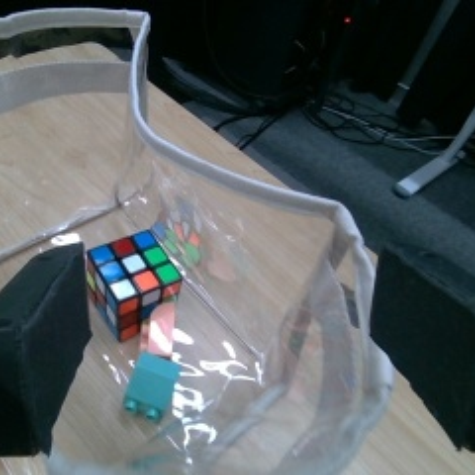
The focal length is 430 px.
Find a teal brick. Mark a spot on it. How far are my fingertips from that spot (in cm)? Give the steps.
Where the fingertips would meet: at (227, 263), depth ≈ 11.2 cm
Teal brick: at (153, 388), depth ≈ 30.1 cm
Forward = object depth - fingertip depth = 30.1 - 11.2 = 18.9 cm
Right of the fingertips ≈ -3.7 cm
Down from the fingertips ≈ 9.9 cm
Straight-line distance = √(forward² + right² + down²) = √(18.9² + (-3.7)² + 9.9²) = 21.7 cm
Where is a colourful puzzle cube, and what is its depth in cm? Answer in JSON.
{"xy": [133, 284], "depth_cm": 32.1}
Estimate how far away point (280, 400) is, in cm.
33.7
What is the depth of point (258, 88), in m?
1.713
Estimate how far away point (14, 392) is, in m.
0.066
